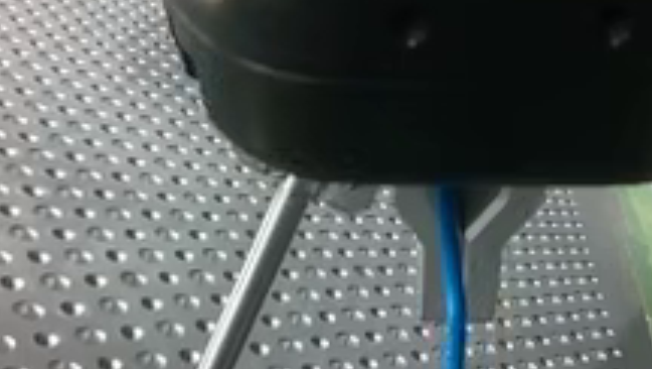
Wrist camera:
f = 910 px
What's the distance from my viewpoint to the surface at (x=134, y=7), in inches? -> Around 23.8 in.
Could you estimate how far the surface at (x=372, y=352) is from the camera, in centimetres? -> It's about 34.6 cm away.
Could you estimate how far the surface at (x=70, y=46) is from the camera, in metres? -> That's 0.501 m.
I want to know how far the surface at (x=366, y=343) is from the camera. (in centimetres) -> About 34.9 cm.
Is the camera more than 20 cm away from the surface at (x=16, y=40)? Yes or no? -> yes
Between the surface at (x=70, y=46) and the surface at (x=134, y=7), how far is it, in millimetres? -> Approximately 112 mm.
